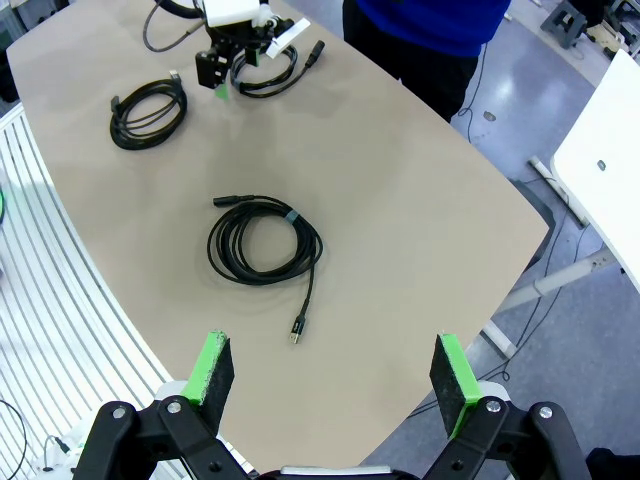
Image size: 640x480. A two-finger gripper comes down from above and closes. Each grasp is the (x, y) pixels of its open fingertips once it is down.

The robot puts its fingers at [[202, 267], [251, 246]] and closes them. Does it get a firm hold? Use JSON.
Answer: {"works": true}

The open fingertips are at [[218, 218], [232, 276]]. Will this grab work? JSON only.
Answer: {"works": false, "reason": "too_narrow"}

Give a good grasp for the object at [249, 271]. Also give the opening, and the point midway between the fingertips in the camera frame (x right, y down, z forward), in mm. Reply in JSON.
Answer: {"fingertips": [[199, 246], [250, 242]], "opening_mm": 70, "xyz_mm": [-127, -4, 471]}

